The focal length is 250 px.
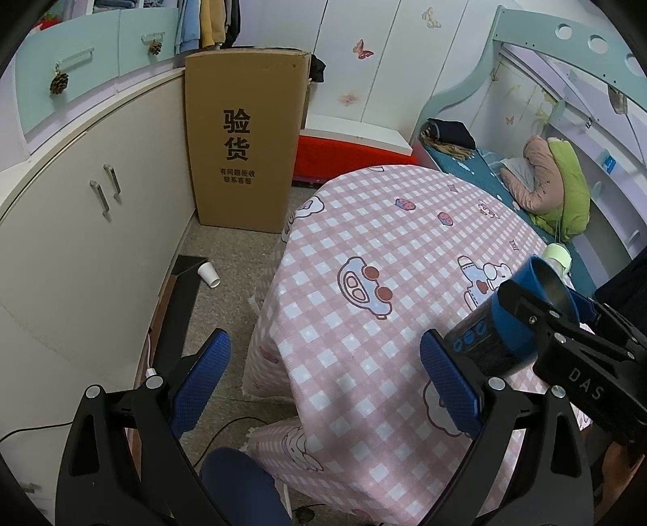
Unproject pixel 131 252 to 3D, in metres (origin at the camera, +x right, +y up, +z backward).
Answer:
(-0.581, 0.033, -0.593)

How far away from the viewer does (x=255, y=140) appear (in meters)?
0.843

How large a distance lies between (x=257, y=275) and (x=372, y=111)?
4.109ft

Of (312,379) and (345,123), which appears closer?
(312,379)

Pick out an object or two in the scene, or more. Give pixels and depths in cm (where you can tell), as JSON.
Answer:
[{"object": "white paper cup", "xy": [209, 274], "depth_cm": 95.4}, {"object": "cardboard box", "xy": [243, 138], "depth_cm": 83.1}, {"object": "cabinet", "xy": [81, 227]}]

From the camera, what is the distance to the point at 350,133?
1261 millimetres

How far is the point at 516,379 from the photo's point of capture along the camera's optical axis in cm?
18.6

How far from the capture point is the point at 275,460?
220 mm

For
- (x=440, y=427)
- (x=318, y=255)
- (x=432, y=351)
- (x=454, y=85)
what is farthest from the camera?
(x=454, y=85)

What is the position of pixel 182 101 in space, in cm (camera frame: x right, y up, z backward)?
(-52.8, 60.6, -67.8)

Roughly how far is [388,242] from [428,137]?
1429mm

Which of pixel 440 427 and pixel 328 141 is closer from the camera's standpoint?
pixel 440 427

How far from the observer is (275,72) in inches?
24.90

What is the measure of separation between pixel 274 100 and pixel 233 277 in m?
0.723

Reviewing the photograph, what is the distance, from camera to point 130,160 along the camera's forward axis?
49.8 cm

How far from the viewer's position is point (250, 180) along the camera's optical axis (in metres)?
0.983

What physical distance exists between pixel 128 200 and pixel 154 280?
1.102 feet

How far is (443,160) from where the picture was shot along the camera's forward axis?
1233mm
